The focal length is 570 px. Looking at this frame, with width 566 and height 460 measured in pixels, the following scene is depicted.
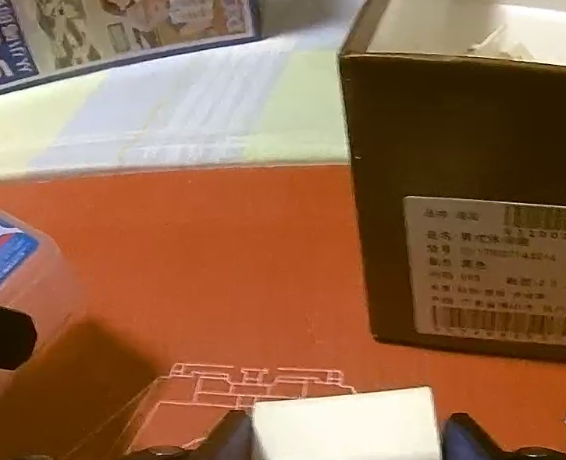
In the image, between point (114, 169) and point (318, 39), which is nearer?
point (114, 169)

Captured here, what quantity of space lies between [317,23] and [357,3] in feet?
0.16

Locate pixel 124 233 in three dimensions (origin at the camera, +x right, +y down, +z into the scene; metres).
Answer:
(-0.082, 0.001, 0.295)

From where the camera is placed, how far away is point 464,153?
14.7 cm

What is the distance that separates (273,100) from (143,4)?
142 millimetres

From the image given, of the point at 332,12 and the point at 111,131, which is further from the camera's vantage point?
the point at 332,12

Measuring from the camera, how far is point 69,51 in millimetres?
435

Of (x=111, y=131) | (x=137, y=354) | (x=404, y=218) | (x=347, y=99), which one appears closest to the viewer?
(x=347, y=99)

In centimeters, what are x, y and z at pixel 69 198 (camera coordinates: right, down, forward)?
(-12.6, -2.0, 32.8)

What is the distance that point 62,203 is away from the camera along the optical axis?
326 mm

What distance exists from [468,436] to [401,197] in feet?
0.25

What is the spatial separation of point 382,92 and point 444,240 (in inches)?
2.03

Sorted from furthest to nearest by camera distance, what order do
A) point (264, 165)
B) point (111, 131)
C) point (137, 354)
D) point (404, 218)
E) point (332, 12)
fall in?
point (332, 12) > point (111, 131) > point (264, 165) > point (137, 354) > point (404, 218)

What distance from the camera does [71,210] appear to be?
12.53 inches

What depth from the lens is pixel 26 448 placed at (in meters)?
0.21

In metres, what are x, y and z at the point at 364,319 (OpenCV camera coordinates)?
(0.032, 0.035, 0.228)

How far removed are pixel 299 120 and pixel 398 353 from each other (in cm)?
17.2

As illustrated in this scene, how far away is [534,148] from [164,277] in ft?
0.58

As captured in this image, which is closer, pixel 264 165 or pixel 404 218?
pixel 404 218

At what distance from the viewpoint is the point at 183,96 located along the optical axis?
0.39 meters

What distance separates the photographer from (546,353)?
7.56 inches

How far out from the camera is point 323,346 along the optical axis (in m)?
0.22

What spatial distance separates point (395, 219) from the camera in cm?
17.2
